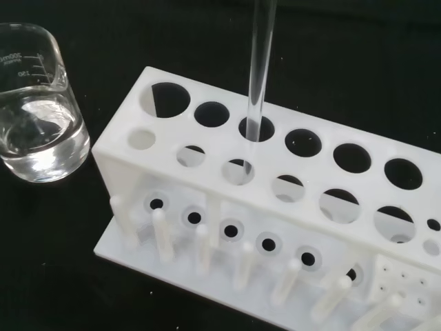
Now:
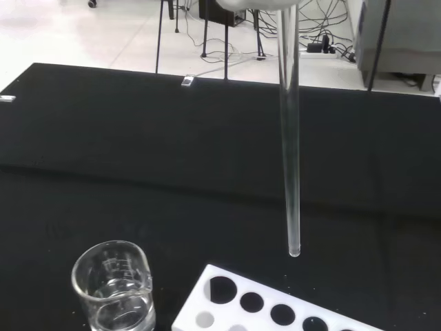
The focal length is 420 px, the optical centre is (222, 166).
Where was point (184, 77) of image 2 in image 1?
out of view
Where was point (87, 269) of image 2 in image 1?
out of view
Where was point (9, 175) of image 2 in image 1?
out of view
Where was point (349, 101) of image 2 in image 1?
out of view
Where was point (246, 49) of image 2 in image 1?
out of view
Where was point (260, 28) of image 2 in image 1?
out of view
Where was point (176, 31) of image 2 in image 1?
out of view
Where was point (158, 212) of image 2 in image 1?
[95, 19]
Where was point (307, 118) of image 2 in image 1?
out of view
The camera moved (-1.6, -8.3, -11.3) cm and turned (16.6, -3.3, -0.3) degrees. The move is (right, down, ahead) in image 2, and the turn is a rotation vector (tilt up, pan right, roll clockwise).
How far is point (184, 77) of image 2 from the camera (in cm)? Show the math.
In image 1: out of view, so can't triangulate
Estimated depth ≈ 86.4 cm
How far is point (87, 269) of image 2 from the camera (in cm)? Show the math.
In image 1: out of view, so can't triangulate
Estimated depth ≈ 40.6 cm
